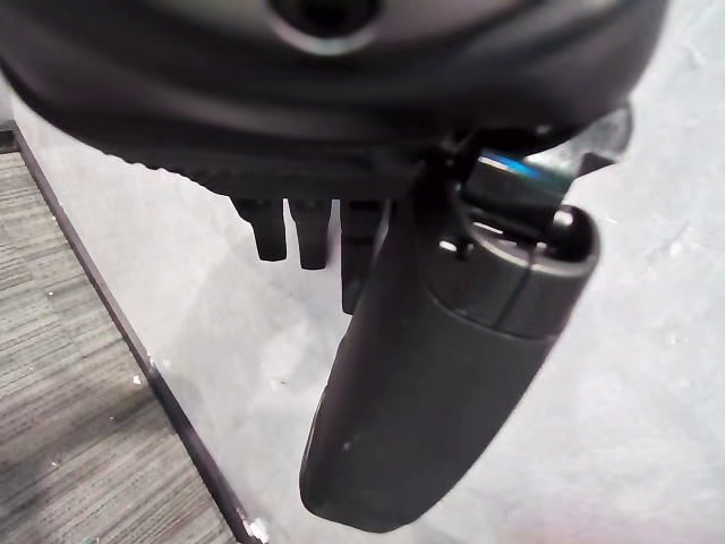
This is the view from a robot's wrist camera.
Operator: Is the point at [585, 415] more in the foreground than the point at [71, 313]? Answer yes or no.
Robot: yes
Operator: Is the point at [30, 194] more in the foreground than the point at [623, 262]? Answer yes or no.
Robot: no
Operator: Is the point at [179, 168] more in the foreground than the point at [694, 347]? Answer yes or no.
Robot: yes
Operator: Give the depth of the point at [33, 353] relative to the camera. I need it in metres. Digits only.
Robot: 0.55
Operator: Using depth, how far is the point at [71, 313] from the point at [30, 194] in metres? Digits only.
Robot: 0.24
